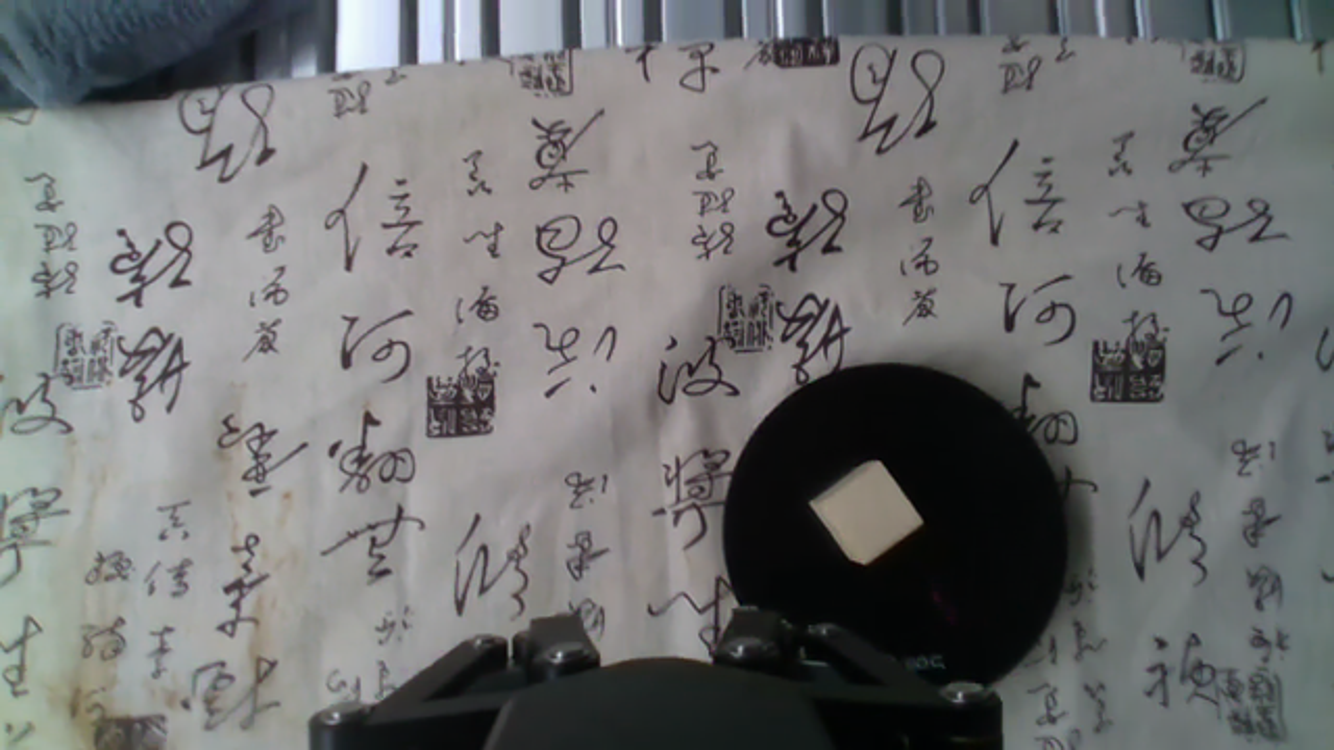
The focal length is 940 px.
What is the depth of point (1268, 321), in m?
0.432
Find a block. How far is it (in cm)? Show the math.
Location: (863, 511)
Edge pixels: (842, 479), (891, 547)
Size in the image = sqrt((891 - 842)**2 + (547 - 479)**2) = 84 px
Actual size ~ 3.3 cm
Distance from the camera = focal length * actual size / size in the image = 940 * 3.3 / 84 = 36.9 cm
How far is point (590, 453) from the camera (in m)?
0.428
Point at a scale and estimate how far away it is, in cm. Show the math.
Location: (980, 584)
Edge pixels: (742, 451), (1066, 569)
Size in the image = sqrt((1066 - 742)**2 + (569 - 451)**2) = 345 px
Actual size ~ 14.8 cm
Distance from the camera = focal length * actual size / size in the image = 940 * 14.8 / 345 = 40.3 cm
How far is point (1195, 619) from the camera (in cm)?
42.2
